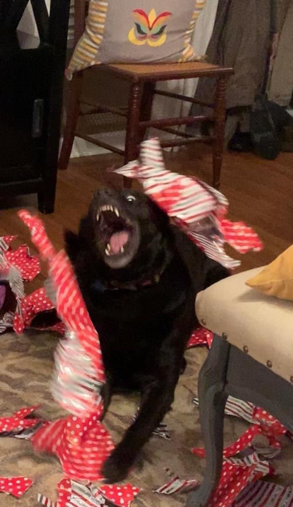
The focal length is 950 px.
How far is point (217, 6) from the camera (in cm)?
369.2
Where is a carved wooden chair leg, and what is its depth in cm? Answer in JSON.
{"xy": [218, 131], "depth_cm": 333.6}
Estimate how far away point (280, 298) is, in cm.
159.2
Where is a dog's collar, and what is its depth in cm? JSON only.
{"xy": [126, 284], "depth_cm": 200.1}
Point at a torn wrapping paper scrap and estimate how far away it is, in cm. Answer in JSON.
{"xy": [73, 372], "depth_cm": 177.1}
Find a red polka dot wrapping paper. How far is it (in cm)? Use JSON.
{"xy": [191, 205], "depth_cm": 184.0}
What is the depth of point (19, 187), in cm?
291.0
